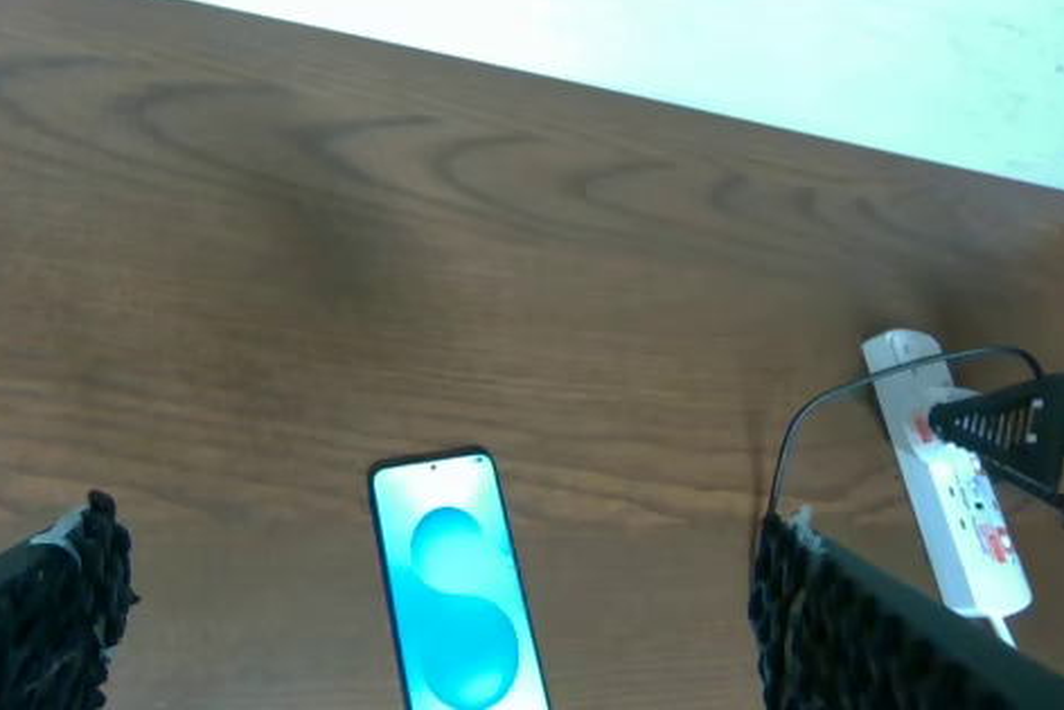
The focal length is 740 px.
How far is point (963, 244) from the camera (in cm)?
69.6
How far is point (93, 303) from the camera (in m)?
0.401
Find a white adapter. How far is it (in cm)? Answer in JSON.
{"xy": [979, 575], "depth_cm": 49.3}
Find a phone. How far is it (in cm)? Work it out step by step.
Pixel: (465, 641)
Edge pixels: (388, 598), (519, 574)
Size in the image = sqrt((519 - 388)^2 + (598 - 574)^2) = 133 px
Physical size ≈ 7.5 cm
Depth = focal length * physical size / size in the image = 740 * 7.5 / 133 = 41.7 cm
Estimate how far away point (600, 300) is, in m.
0.518
